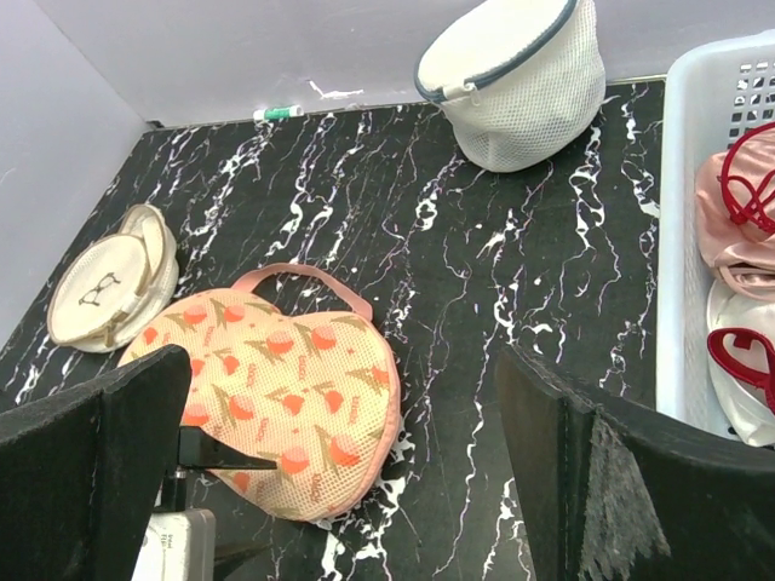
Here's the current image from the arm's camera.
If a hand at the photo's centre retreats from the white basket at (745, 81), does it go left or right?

left

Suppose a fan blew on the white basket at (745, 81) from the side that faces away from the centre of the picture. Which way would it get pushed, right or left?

left

